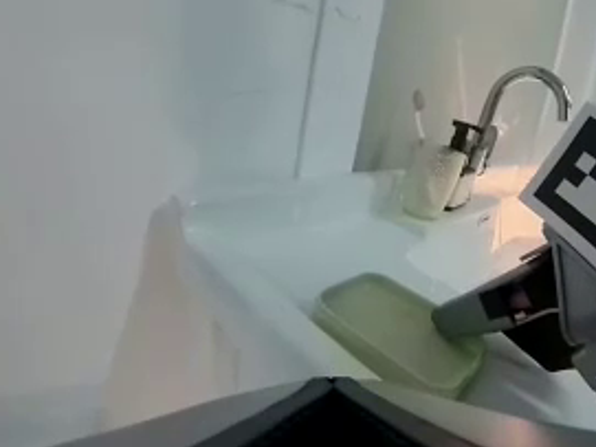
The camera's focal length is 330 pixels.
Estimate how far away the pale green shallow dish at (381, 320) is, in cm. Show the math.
Physical size: about 12.2 cm
Opposite edges: (333, 288), (468, 384)
Size in the image = sqrt((468 - 333)^2 + (384 - 288)^2) = 166 px
Distance from the camera = focal length * physical size / size in the image = 330 * 12.2 / 166 = 24.3 cm
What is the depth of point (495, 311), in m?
0.196
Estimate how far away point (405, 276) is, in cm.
33.0
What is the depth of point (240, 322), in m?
0.224
